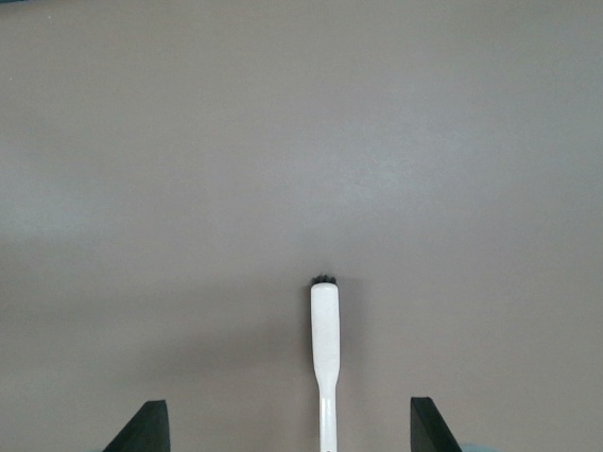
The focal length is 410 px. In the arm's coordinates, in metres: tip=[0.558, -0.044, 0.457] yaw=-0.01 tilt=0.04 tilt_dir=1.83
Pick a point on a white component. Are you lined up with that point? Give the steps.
White component: at (325, 292)
Going straight down, the gripper lands at: (310, 273)
Offset right in the image ~ 0.022 m
Offset up in the image ~ -0.022 m
Image right, in the arm's axes = (cos(yaw), sin(yaw)) = (cos(-0.01), sin(-0.01)) = (1.000, -0.010)
Image up, in the arm's axes = (-sin(yaw), cos(yaw)) = (0.010, 1.000)
Move = offset right * image right + offset up * image up = 0.022 * (1.000, -0.010) + (-0.022) * (0.010, 1.000) = (0.022, -0.022) m
Goal = tip + move = (0.558, -0.044) + (0.022, -0.022) = (0.580, -0.066) m
Length of the move = sqrt(0.022**2 + (-0.022)**2) = 0.031 m
Lined up (within 0.02 m)? 0.031 >= 0.02, so no
